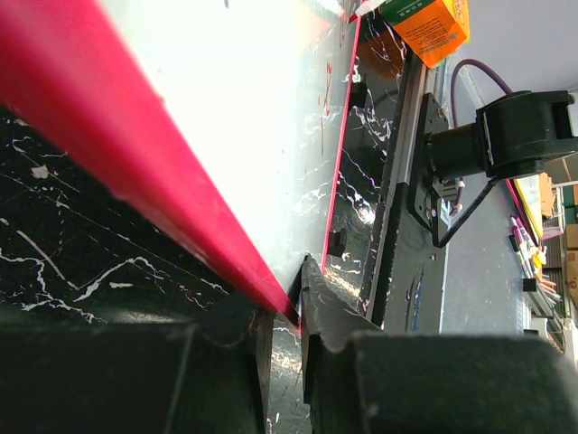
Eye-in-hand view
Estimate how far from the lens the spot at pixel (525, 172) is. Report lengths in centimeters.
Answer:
37.0 cm
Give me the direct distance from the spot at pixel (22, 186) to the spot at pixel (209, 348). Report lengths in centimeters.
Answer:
16.1 cm
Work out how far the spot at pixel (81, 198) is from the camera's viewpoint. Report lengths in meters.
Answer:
0.171 m
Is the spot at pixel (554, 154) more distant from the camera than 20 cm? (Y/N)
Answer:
Y
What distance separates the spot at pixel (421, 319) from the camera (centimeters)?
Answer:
39.5 cm
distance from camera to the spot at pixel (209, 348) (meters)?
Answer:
0.041 m
